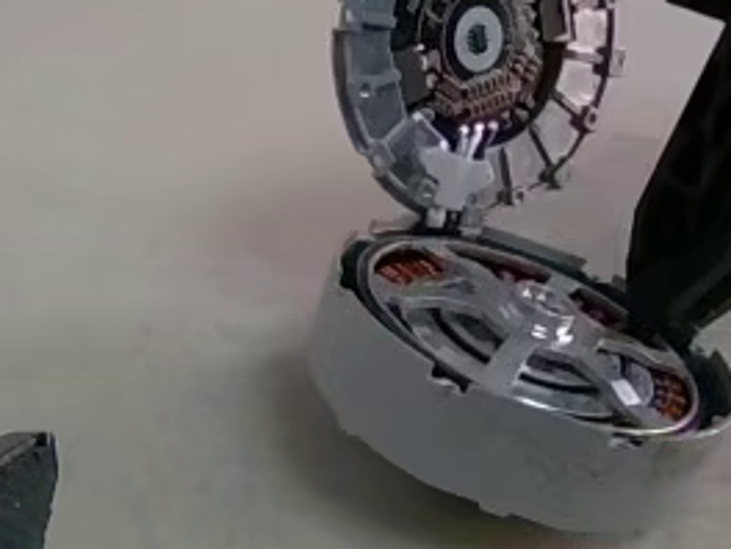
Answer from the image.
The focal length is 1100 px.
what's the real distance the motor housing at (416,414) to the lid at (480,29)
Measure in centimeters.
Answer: They're about 9.5cm apart.
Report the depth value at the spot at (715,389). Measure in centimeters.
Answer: It's about 23.6cm away.
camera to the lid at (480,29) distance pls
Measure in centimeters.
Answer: Somewhere near 25.6cm.
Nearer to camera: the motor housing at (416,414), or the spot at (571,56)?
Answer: Closer: the motor housing at (416,414)
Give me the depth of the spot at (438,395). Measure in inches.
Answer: 8.3in, roughly.
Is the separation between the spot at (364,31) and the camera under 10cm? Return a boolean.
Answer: false
